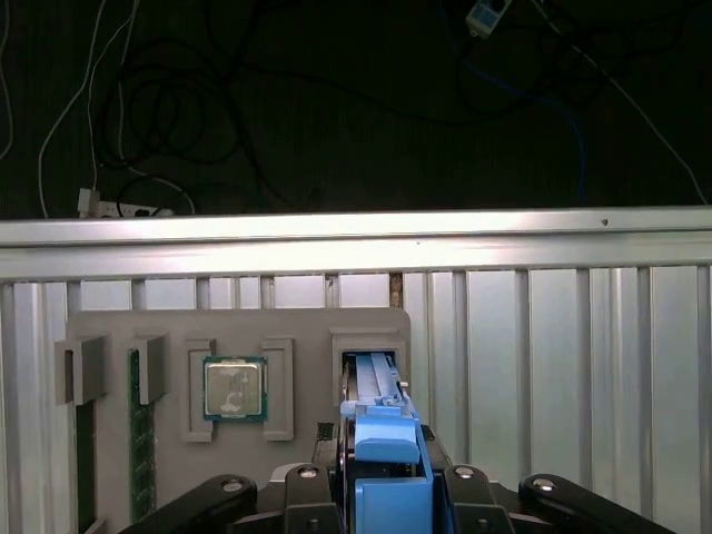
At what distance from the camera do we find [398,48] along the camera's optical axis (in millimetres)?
1089

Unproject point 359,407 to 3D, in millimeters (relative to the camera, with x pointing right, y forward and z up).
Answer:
(1, 147, -45)

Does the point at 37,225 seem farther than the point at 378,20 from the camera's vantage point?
No

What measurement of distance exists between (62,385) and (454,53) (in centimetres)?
112.6

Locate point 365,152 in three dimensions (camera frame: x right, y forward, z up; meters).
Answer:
(0.023, 1.093, 0.298)

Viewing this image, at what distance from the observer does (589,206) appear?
3.665 feet

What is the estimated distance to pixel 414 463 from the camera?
0.118m

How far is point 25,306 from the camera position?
0.269 m

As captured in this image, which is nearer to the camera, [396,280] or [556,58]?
[396,280]

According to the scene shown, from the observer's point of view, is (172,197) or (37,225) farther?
(172,197)

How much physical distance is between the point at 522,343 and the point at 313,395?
0.136m

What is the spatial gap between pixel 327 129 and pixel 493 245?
893 millimetres

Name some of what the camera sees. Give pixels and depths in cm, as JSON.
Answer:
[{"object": "disk", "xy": [384, 436], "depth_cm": 12.1}, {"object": "ribbed table", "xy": [555, 367], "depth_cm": 28.0}]

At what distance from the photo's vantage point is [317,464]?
114 mm

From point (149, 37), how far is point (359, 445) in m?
1.265

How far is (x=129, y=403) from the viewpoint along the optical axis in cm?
23.9

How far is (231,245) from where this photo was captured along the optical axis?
0.273m

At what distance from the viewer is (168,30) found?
108.3 cm
